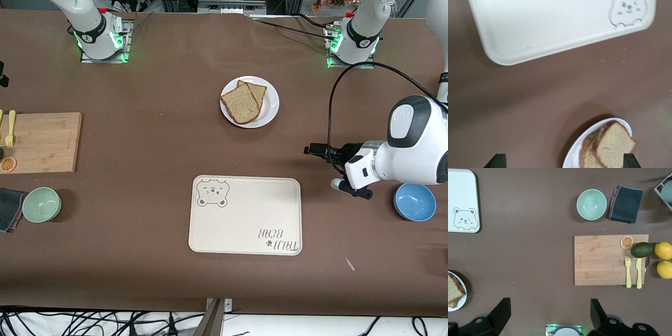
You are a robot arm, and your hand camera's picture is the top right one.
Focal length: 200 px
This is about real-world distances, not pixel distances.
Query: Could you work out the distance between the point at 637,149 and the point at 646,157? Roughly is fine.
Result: It comes to 85 mm.
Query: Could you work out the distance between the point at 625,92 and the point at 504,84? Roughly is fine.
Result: It comes to 311 mm.
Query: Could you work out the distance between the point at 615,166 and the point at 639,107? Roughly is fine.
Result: It comes to 187 mm.
